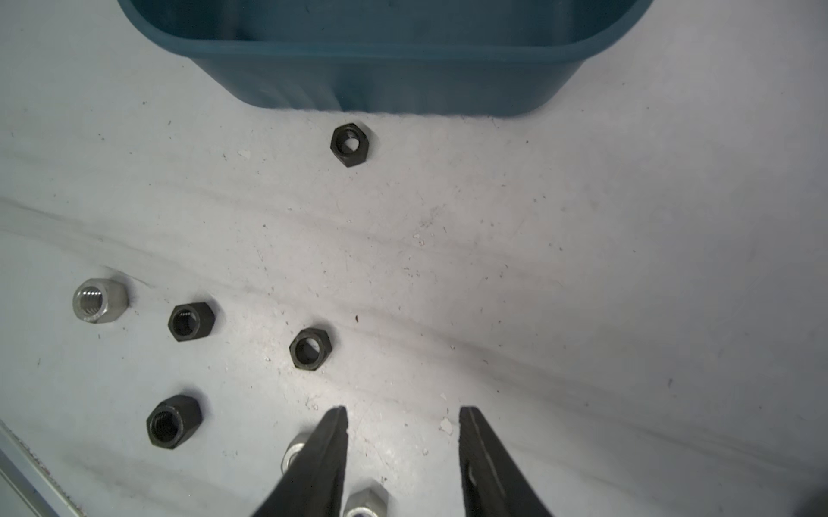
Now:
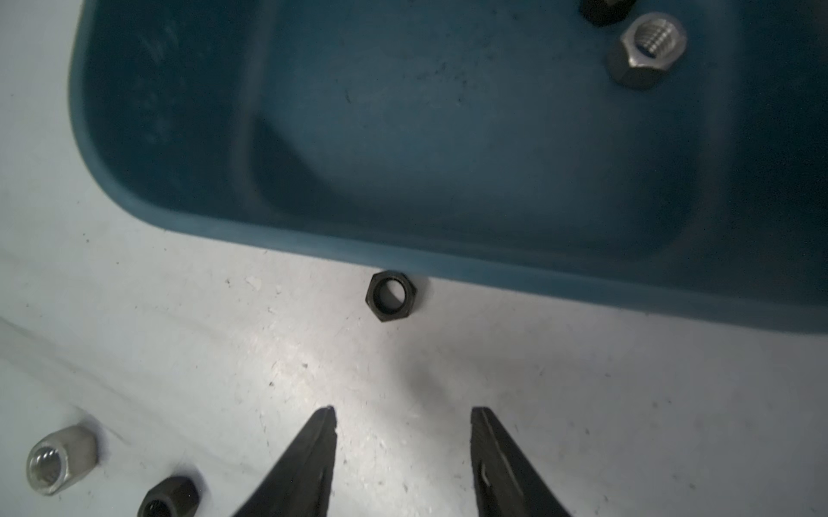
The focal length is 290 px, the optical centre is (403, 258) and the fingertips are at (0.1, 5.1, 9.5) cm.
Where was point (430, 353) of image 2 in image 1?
[381, 187]
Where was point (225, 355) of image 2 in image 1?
[226, 210]
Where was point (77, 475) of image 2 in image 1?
[114, 312]
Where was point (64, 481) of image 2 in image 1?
[104, 312]
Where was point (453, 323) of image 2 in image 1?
[396, 164]
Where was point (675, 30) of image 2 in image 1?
out of view
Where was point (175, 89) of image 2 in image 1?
out of view
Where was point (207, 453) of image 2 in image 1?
[218, 283]
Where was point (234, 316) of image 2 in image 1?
[231, 181]
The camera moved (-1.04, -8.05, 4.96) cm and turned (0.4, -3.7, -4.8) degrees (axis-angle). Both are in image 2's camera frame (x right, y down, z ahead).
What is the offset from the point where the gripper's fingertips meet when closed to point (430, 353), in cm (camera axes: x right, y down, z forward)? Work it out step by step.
In image 1: (381, 187)
Lens distortion: small, but non-square pixels can throw off triangulation
Estimated depth ≈ 13.1 cm
Right of the camera ≈ 1.2 cm
Down from the camera ≈ 4.0 cm
From the fingertips = (right, down, depth) - fingertips = (1.2, 4.0, 13.1) - (0.1, 5.1, 9.5) = (1.1, -1.1, 3.6) cm
If I closed now, would that point be between the fingertips? no
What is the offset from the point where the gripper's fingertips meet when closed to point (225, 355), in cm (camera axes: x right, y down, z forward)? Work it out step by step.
In image 1: (226, 210)
Lens distortion: small
With the camera's turn undone = (226, 210) rotated by (-0.4, 3.7, 4.8) degrees = (255, 200)
Disparity in y = 200 - 355 = -155 px
Pixels from centre = 200 - 258 = -58 px
Depth = (focal length × move down - pixels from centre × move ahead) / disparity = (290 × (-8.05) - (-58) × 4.96) / (-155) = (-2334.5 - (-287.68)) / (-155) = -2046.82 / (-155) = 13.2 cm
Right of the camera ≈ -8.1 cm
Down from the camera ≈ 4.1 cm
From the fingertips = (right, down, depth) - fingertips = (-8.1, 4.1, 13.2) - (0.1, 5.1, 9.5) = (-8.2, -1.0, 3.7) cm
If I closed now, would that point be between the fingertips? no
